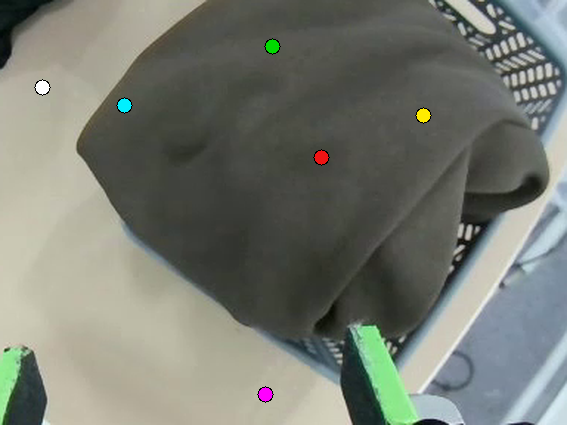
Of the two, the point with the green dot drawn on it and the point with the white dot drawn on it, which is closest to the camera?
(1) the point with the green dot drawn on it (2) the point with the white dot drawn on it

1

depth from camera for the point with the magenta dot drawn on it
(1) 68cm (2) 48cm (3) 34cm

2

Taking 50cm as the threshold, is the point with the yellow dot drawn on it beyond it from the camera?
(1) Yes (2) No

2

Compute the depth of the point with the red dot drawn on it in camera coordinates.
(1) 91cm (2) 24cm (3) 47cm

2

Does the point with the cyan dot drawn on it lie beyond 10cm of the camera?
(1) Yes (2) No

1

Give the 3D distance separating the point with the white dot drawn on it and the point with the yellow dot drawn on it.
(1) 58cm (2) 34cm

2

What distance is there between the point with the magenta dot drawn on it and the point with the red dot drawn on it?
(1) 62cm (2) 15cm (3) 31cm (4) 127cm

3

